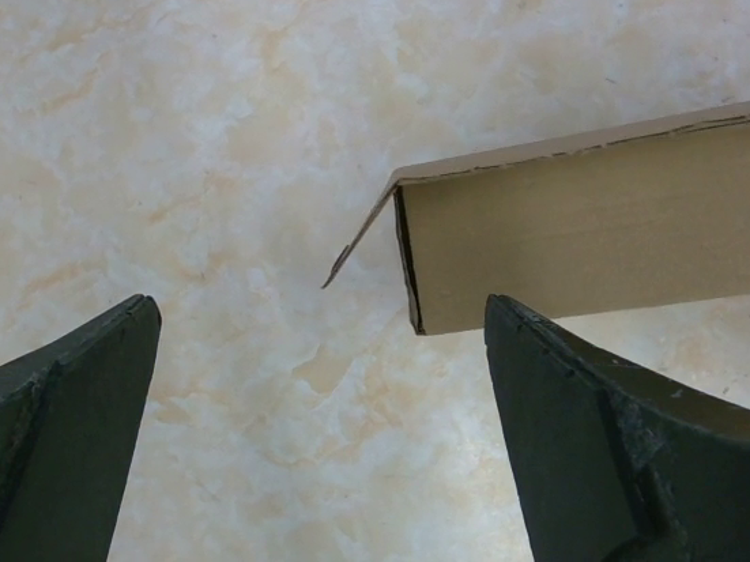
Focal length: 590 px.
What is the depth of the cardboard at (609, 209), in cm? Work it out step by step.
Physical size ≈ 6.4 cm
Edge pixels: (598, 131), (624, 308)
Apparent size = √((624 − 598)² + (308 − 131)²) = 179 px
Depth = focal length × physical size ÷ apparent size = 590 × 6.4 ÷ 179 = 21.1 cm
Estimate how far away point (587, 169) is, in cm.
21.1
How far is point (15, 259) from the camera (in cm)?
46.1
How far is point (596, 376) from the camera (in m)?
0.093
